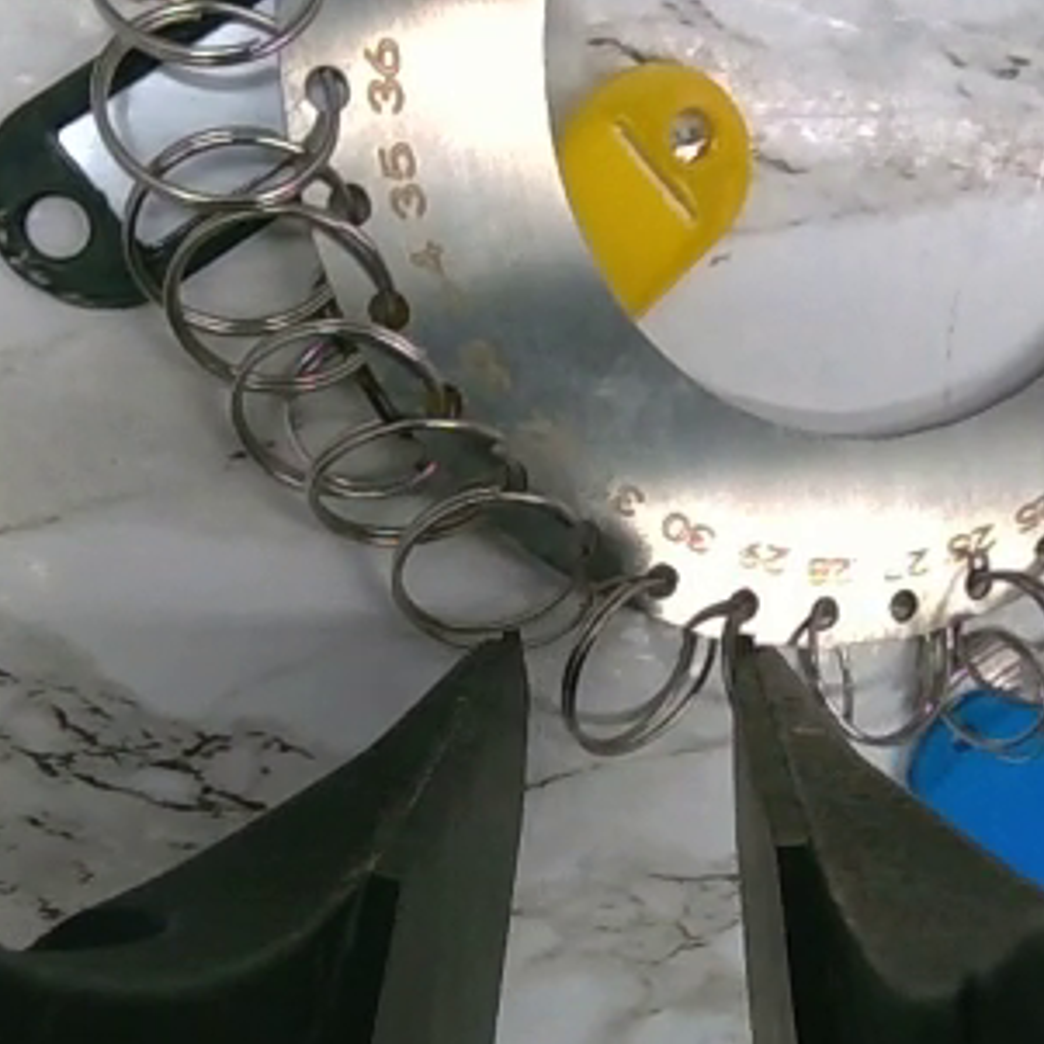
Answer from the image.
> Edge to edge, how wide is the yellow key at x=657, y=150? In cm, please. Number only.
2.3
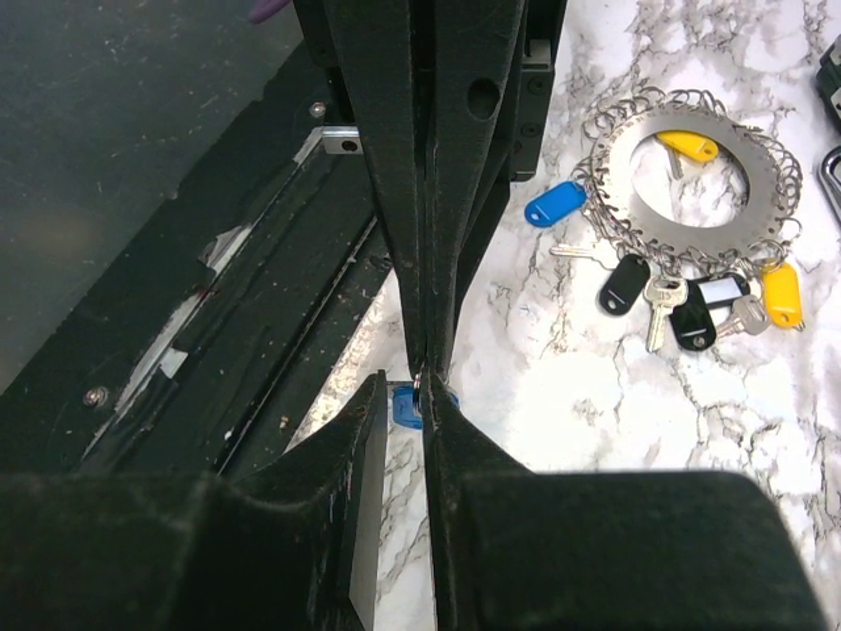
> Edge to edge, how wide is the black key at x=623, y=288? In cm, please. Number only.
2.2
